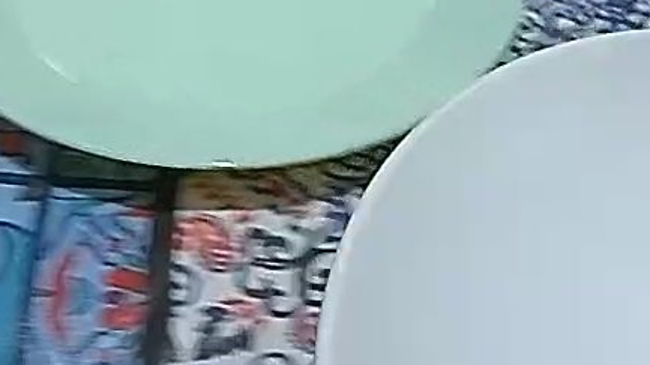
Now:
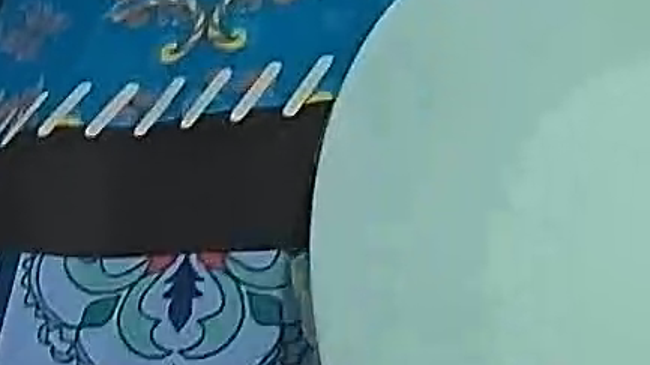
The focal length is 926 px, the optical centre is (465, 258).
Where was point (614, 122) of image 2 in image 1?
out of view
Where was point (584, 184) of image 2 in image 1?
out of view
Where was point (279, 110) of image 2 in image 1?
out of view
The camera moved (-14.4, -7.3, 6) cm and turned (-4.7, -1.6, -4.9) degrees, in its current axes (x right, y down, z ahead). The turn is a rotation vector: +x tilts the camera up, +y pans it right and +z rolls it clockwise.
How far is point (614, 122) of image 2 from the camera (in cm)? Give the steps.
In image 1: out of view, so can't triangulate
Depth by eye ≈ 15.8 cm
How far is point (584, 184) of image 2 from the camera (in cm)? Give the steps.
In image 1: out of view, so can't triangulate
Depth by eye ≈ 15.1 cm
